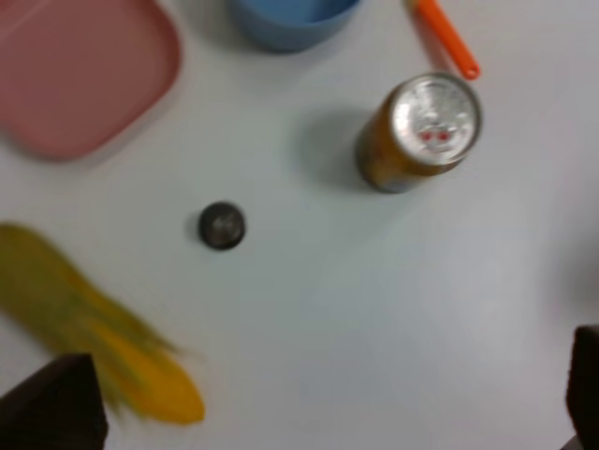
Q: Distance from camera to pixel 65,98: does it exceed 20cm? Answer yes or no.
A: Yes.
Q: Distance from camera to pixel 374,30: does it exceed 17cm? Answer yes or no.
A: Yes.
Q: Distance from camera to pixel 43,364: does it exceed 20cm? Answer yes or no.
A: Yes.
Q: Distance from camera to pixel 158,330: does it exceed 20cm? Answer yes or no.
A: Yes.
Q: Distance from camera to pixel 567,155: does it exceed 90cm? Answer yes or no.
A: No.
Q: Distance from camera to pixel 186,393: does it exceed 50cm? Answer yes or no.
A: No.
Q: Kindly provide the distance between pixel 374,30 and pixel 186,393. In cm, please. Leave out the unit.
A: 27.7
